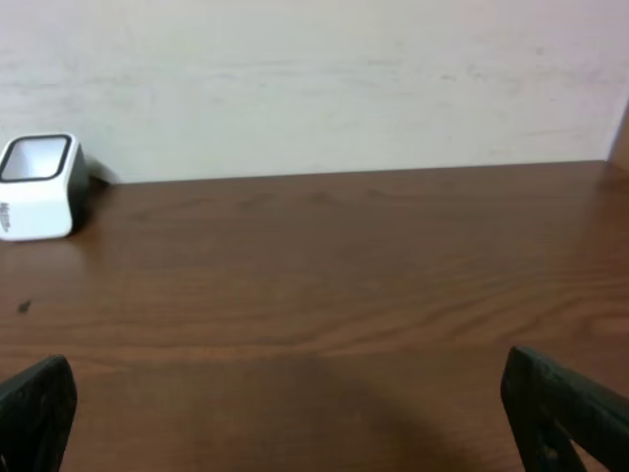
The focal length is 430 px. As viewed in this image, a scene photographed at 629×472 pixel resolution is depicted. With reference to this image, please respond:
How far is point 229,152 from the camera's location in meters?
0.594

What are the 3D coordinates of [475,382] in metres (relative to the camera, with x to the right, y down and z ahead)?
(0.111, 0.102, 0.306)

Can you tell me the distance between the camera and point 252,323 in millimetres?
350

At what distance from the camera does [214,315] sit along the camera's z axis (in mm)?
357

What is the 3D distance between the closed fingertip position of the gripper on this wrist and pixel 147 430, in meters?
0.213

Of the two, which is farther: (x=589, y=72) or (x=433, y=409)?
(x=589, y=72)

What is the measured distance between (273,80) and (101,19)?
21.9 centimetres

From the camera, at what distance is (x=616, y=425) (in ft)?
0.224

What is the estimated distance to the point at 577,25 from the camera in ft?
1.890

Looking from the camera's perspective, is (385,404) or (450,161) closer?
(385,404)

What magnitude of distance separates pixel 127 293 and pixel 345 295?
199mm

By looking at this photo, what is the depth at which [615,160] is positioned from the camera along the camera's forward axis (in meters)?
0.669

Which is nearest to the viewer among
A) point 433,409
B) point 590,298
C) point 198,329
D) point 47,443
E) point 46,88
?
point 47,443

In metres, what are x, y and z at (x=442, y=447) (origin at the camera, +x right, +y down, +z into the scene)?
(0.076, 0.127, 0.261)

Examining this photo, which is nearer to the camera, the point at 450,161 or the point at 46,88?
the point at 46,88

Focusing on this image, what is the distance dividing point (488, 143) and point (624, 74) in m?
0.196

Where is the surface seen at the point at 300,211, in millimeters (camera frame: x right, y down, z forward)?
(-18, -30, 522)

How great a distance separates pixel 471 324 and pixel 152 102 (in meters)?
0.461

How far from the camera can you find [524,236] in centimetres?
48.0

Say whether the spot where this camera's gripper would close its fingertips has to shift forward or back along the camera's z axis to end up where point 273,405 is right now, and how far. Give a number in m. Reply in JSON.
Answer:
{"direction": "forward", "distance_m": 0.188}

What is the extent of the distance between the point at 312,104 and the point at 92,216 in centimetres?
32.1

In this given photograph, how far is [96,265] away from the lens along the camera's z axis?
416mm

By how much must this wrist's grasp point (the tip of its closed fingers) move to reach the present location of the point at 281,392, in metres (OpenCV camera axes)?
(-0.015, 0.073, 0.196)

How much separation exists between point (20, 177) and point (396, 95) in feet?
1.564

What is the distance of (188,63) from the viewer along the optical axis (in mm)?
527

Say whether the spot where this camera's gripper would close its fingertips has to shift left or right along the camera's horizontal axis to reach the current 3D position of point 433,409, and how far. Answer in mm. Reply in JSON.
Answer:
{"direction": "right", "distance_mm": 85}

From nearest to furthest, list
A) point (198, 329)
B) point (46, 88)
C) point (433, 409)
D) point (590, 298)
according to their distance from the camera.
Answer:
point (433, 409) < point (198, 329) < point (590, 298) < point (46, 88)
